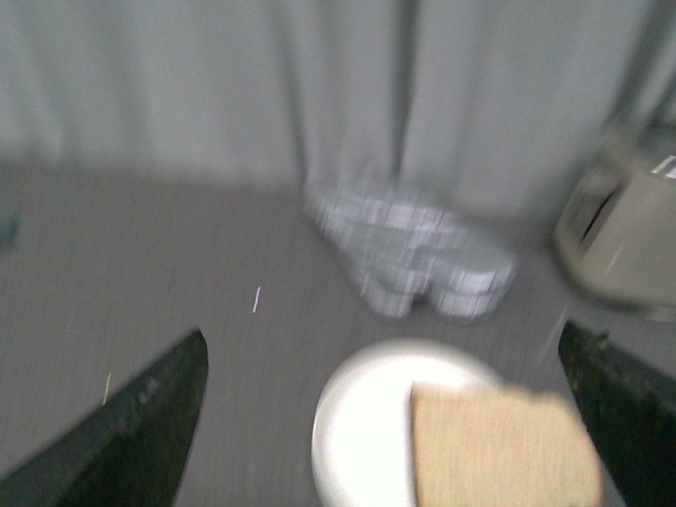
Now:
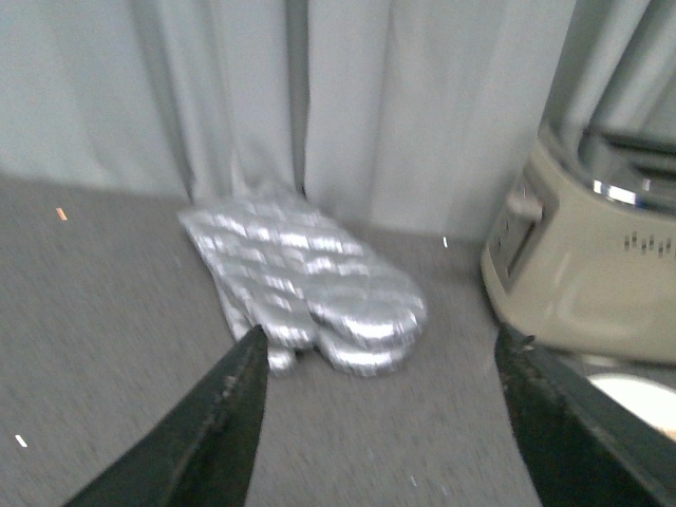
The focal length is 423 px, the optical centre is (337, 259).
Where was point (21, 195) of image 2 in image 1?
[176, 182]
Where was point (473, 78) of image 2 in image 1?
[553, 77]
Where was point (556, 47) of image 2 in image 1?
[630, 48]
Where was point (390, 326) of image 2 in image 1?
[485, 281]
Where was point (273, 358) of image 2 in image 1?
[395, 303]
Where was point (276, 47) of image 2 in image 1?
[387, 58]
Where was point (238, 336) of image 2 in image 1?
[364, 288]
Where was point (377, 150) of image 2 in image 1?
[465, 139]
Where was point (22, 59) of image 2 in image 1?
[186, 75]
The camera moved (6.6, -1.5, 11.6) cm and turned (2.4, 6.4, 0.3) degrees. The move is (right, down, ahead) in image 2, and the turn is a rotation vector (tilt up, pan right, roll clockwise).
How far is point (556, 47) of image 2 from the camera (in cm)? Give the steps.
In image 1: (630, 48)
Lens distortion: small
With the camera's turn undone = (630, 48) rotated by (-2.4, -6.4, -0.3) degrees = (559, 81)
Parallax in y = 81 - 47 = 34 px
Pixels from centre = 81 - 259 = -178 px
Depth = (focal length × move down - pixels from centre × move ahead) / parallax = (423 × (-1.5) - (-178) × 11.6) / 34 = (-634.5 - (-2064.8)) / 34 = 1430.3 / 34 = 42.1 cm
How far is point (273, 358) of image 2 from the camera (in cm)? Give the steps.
In image 1: (395, 303)
Lens distortion: small
With the camera's turn undone = (395, 303) rotated by (-2.4, -6.4, -0.3) degrees = (348, 320)
Parallax in x = 348 - 273 = 75 px
Pixels from centre = 348 - 337 = 11 px
Depth = (focal length × move right - pixels from centre × move ahead) / parallax = (423 × 6.6 - 11 × 11.6) / 75 = (2791.8 - 127.6) / 75 = 2664.2 / 75 = 35.5 cm
